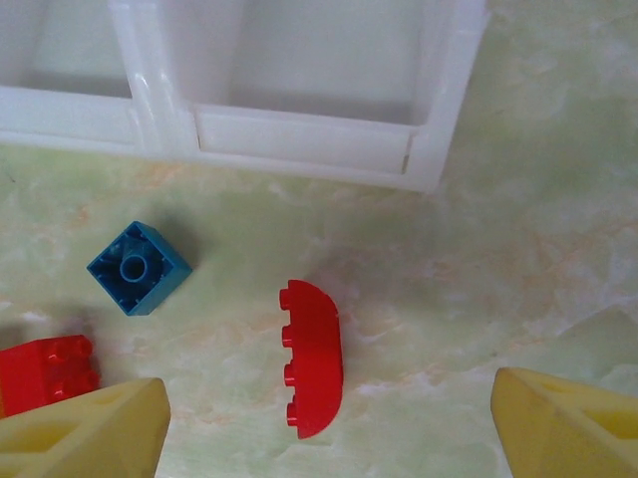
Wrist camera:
If the frame were rotated by one half-turn, where would the blue brick at x=139, y=268 sit relative to the red curved brick at x=313, y=359, right or left?
A) left
B) right
B)

Which half of the frame is the worse place to drop a tool that must not touch the blue brick at x=139, y=268, right or left?
A) right
B) left
B)

